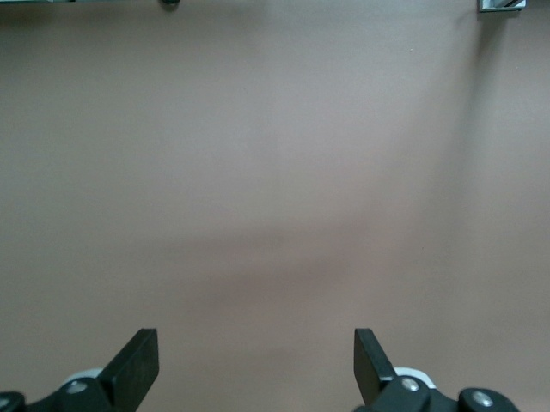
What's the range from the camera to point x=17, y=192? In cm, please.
54.8 cm
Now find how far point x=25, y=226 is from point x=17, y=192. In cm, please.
5.7 cm
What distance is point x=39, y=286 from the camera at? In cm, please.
56.9 cm
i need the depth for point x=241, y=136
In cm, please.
56.9 cm
